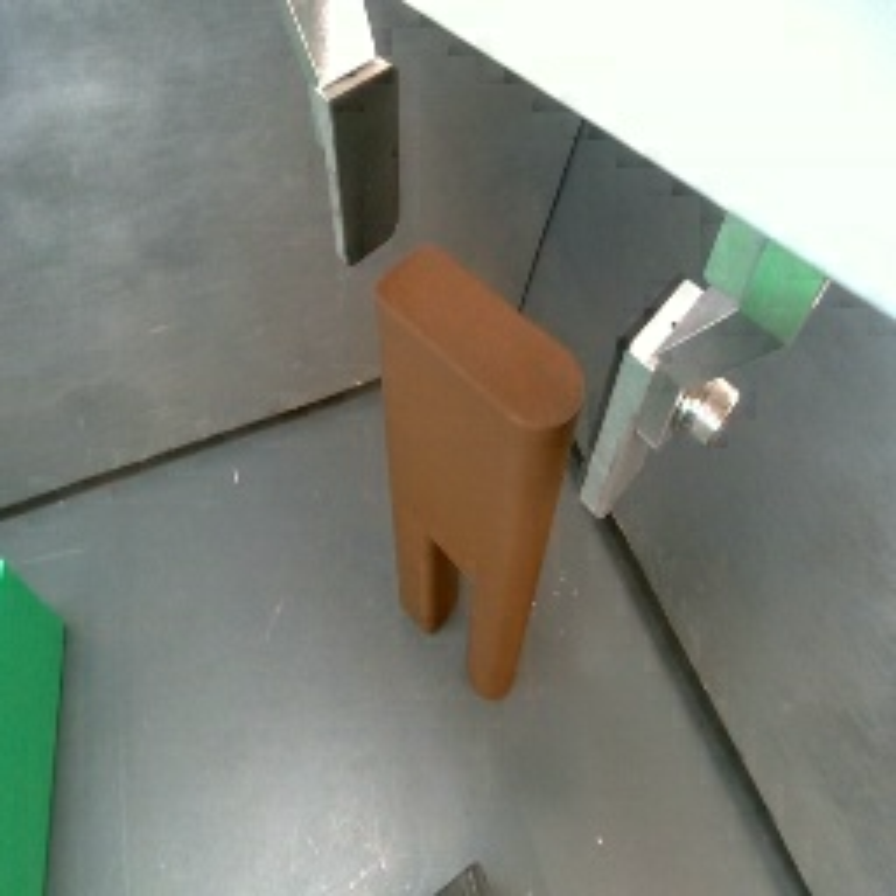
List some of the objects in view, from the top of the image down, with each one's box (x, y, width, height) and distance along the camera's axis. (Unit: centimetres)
1. green block: [704, 214, 122, 132]; 9.1 cm
2. brown two-legged block: [378, 248, 206, 452]; 14.0 cm

